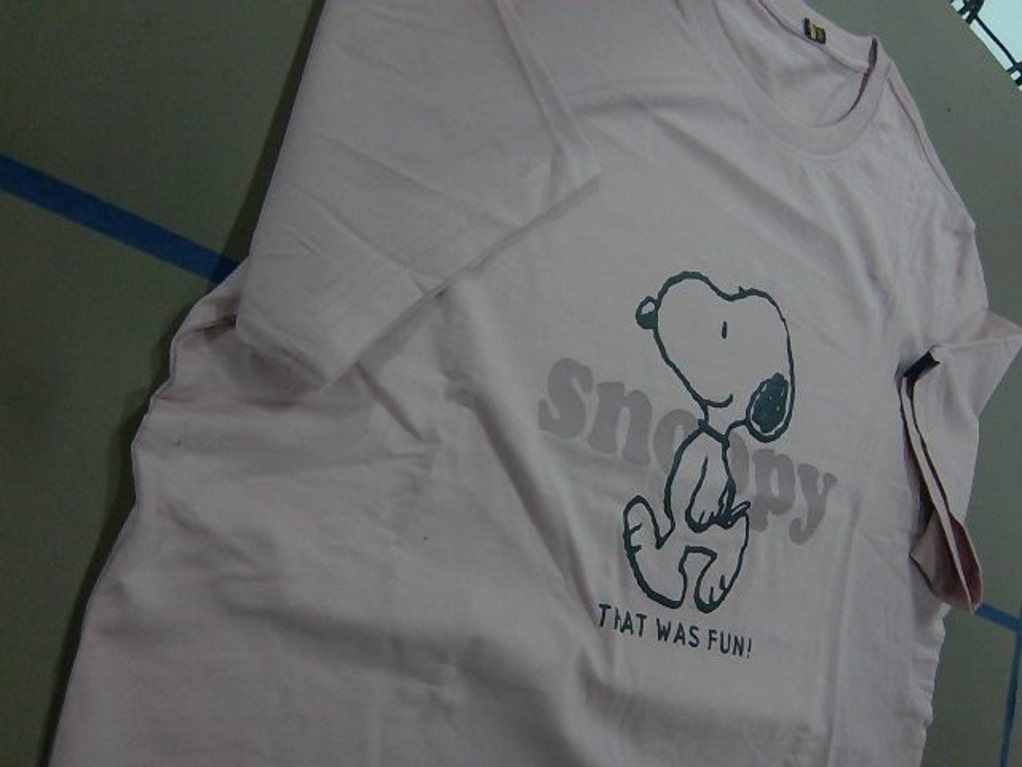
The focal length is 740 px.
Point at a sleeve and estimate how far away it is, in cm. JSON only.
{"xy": [435, 139], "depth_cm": 29.7}
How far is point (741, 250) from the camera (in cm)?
39.6
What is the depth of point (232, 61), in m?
0.256
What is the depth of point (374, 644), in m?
0.274
